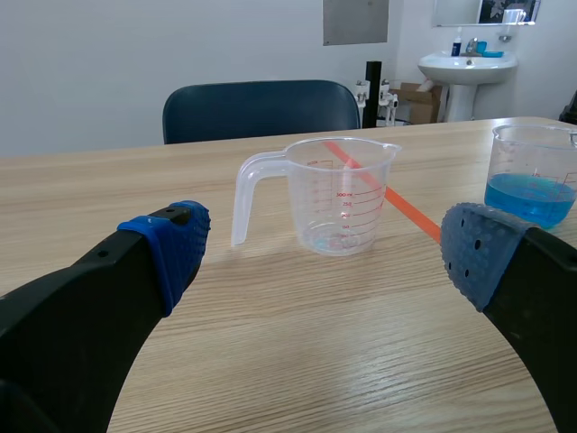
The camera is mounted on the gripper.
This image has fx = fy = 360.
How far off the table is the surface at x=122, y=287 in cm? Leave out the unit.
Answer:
12.7
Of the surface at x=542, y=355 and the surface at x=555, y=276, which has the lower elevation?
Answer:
surface at x=542, y=355
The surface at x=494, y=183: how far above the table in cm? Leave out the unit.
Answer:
3.8
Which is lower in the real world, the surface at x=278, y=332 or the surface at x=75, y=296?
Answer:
surface at x=278, y=332
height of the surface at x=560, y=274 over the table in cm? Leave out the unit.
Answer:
13.3
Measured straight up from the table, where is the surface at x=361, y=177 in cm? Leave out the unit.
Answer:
8.2
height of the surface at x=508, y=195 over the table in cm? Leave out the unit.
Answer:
3.2
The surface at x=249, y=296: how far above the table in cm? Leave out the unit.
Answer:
0.0
